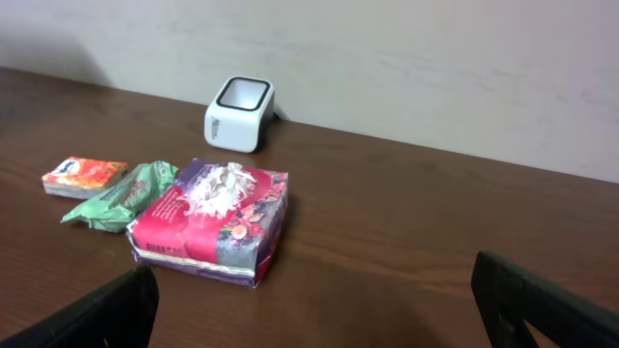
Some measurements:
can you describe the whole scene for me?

a dark brown surface runs up against a plain pale wall. on the left there's a pink package with a floral design, a crinkly green packet, a small orange and white package and a white container with a hollow top. the right side is mostly empty, and two dark gripper fingers poke in at the bottom edges.

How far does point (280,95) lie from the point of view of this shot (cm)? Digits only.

60.1

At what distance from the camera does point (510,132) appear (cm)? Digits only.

54.2

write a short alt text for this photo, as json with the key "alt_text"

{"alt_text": "several small packages and a white container on a dark brown surface by a pale wall"}

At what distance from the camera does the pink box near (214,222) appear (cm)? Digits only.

27.2

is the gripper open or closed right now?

open, fingers wide apart

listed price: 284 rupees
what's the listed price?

the listed price is 284 rupees.

